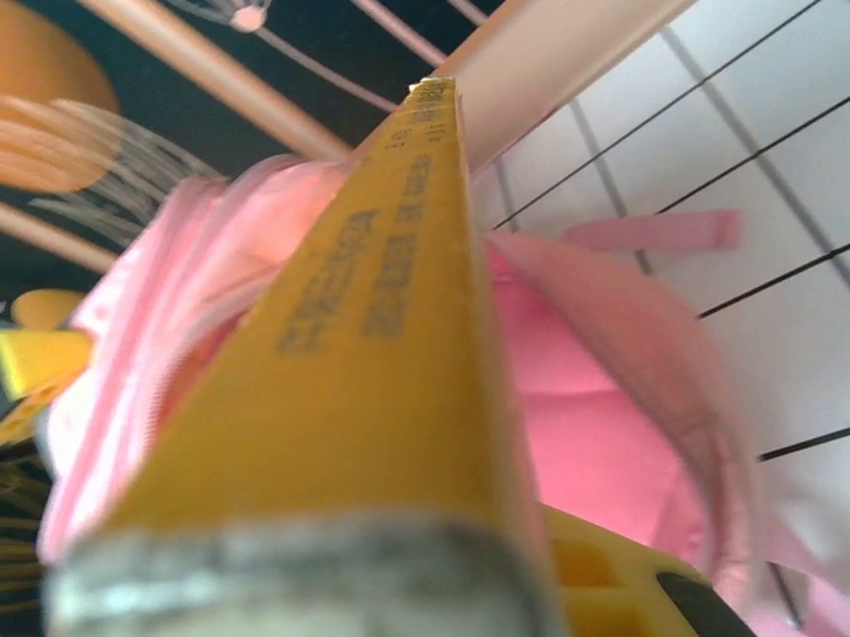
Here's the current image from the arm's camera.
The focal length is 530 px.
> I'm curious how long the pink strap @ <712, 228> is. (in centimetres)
14.5
